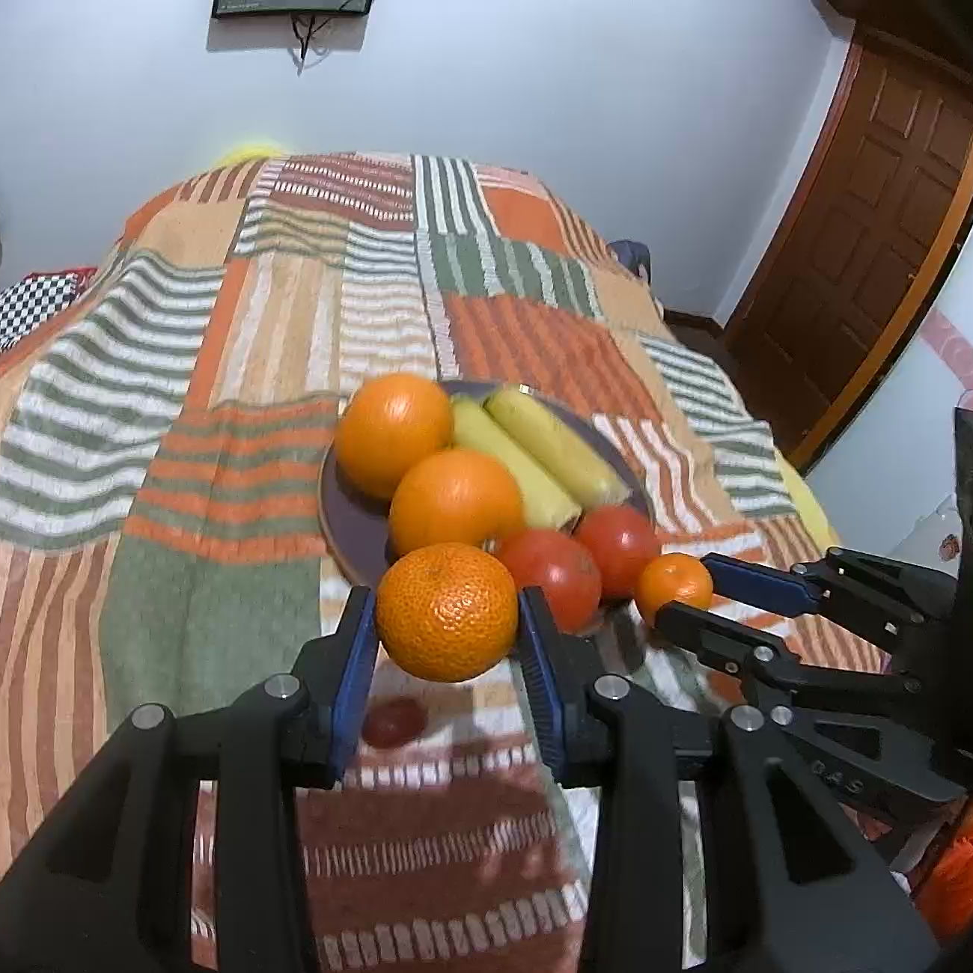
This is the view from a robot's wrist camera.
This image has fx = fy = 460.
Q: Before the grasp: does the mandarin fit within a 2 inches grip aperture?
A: Yes
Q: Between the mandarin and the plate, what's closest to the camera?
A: The mandarin
